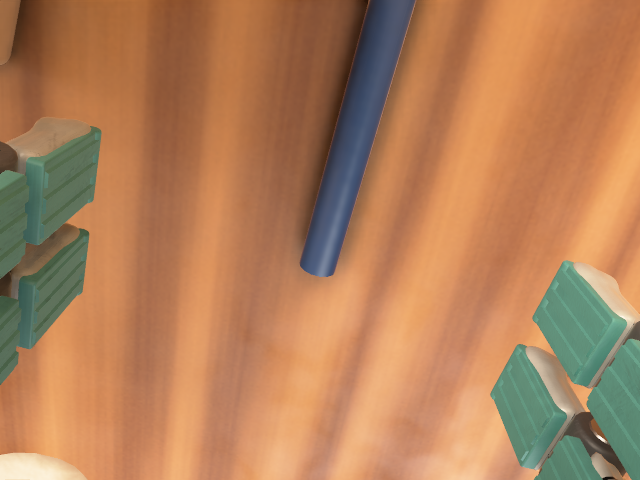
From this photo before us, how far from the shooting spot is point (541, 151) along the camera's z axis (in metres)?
0.22

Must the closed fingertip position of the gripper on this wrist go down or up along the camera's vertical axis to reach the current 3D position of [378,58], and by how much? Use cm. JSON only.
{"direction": "up", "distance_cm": 7.3}

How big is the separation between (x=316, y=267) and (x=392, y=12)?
0.10 metres

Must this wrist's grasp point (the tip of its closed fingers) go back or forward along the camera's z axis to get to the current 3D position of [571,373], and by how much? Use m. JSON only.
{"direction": "back", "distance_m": 0.019}

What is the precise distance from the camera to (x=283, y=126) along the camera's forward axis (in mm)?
222

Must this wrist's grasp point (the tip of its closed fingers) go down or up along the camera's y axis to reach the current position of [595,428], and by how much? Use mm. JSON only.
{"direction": "down", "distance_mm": 34}

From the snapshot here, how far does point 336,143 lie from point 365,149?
0.037ft

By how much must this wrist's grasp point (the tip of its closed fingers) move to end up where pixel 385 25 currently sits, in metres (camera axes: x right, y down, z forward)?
(0.023, -0.083, 0.042)

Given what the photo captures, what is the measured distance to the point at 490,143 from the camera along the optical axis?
223 mm

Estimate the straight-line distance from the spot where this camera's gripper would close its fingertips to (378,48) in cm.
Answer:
9.1

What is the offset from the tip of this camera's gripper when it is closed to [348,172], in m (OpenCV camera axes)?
(0.012, -0.035, 0.065)

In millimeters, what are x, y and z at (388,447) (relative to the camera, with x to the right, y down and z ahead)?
(37, 111, 297)

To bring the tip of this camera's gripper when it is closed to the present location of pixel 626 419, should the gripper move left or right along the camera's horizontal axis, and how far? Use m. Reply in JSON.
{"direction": "right", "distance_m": 0.061}

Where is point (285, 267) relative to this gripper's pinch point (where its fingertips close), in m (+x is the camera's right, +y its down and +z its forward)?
(-0.015, 0.003, 0.102)

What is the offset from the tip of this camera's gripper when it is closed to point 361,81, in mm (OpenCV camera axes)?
(16, -66, 51)

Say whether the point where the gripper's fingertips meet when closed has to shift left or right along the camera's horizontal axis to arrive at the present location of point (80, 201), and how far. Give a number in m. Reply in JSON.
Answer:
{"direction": "left", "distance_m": 0.055}

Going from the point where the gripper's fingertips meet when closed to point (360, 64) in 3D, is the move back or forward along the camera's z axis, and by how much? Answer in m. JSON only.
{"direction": "forward", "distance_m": 0.049}

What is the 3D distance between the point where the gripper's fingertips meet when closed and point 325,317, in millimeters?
116

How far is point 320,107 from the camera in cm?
21.9

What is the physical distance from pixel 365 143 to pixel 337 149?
1.1 cm
